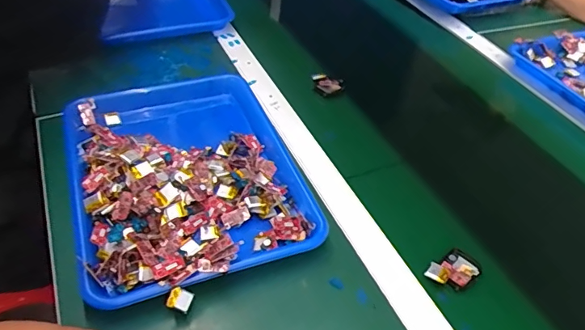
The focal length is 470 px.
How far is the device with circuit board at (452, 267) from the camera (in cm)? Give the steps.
Edges: (432, 261), (465, 287)
Real size ≈ 4.5 cm
Apparent size = √((465 − 432)² + (287 − 261)²) = 42 px
Distance from the camera = focal length × real size / apparent size = 470 × 4.5 / 42 = 50.4 cm
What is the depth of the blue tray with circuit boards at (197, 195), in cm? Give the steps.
Edges: (80, 291), (325, 217)
Real size ≈ 30.9 cm
Apparent size = √((325 − 80)² + (291 − 217)²) = 256 px
Distance from the camera = focal length × real size / apparent size = 470 × 30.9 / 256 = 56.7 cm
